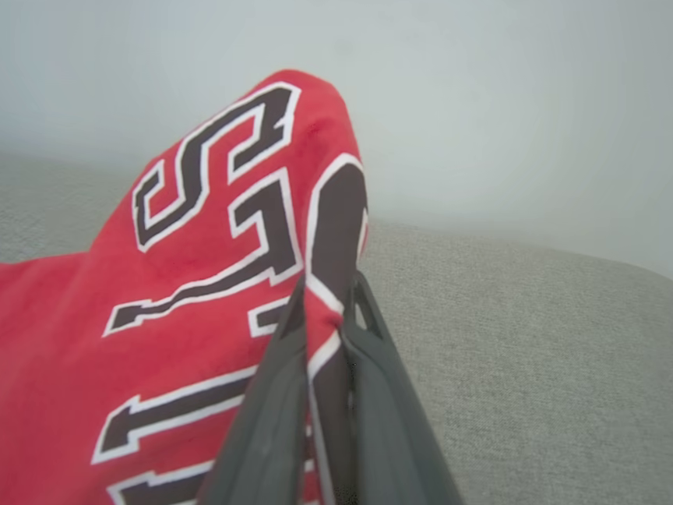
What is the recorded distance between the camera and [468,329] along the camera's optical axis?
0.761 feet

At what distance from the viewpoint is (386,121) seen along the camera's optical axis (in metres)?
0.387

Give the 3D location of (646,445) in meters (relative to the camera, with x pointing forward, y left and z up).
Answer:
(0.185, -0.162, -0.100)

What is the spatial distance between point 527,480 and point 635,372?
0.397ft

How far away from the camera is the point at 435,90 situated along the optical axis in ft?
1.193

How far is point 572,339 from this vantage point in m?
0.240

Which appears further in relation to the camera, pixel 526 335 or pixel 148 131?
pixel 148 131

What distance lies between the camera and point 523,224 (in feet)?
1.417

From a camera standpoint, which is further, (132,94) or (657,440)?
(132,94)

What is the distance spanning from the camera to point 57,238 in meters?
0.245

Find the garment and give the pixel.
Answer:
(79, 351)

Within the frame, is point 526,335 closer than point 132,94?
Yes

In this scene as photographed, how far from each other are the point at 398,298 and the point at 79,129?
1.366ft

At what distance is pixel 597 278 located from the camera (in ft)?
1.008

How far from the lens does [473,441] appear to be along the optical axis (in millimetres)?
174

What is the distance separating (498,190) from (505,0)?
17.5 cm

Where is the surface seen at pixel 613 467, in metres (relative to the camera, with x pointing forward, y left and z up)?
(0.173, -0.135, -0.104)

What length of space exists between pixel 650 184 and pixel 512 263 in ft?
0.711
